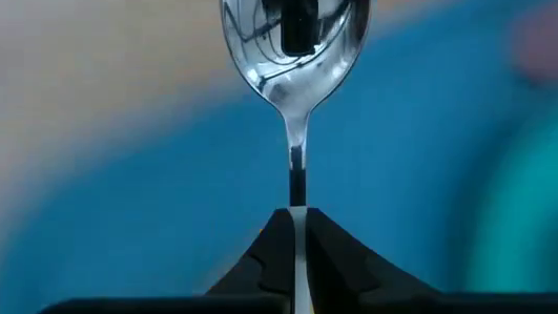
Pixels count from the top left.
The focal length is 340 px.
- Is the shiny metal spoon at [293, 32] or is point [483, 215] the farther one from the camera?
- point [483, 215]
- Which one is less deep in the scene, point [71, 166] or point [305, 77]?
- point [305, 77]
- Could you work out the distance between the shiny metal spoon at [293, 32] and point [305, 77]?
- 1.4 cm
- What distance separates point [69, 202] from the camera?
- 15.4 cm
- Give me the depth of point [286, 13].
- 9.7 cm
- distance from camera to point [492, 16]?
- 26.6 cm
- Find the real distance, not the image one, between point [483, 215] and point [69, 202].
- 27.1 cm
